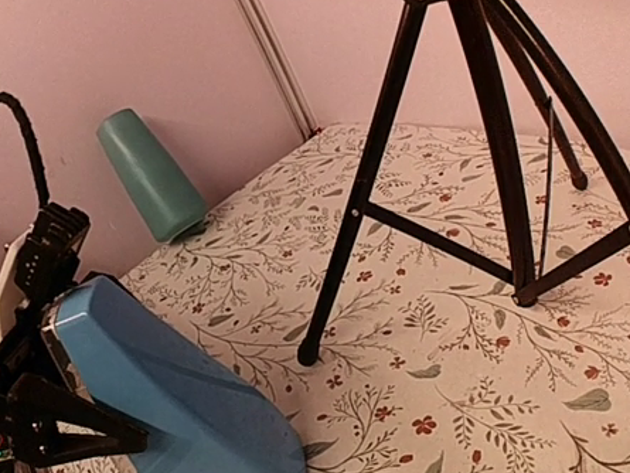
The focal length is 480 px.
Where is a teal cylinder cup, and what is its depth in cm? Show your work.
Position in the image: (172, 207)
Opposite edges: (126, 188), (174, 160)
Span in pixels = √((174 − 126)² + (188 − 160)²) = 56 px
True span ≈ 8.5 cm
Depth = focal length × true span ÷ span in pixels = 480 × 8.5 ÷ 56 = 72.9 cm
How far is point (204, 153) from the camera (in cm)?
85.3
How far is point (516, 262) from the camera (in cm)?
32.1
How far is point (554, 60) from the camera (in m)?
0.190
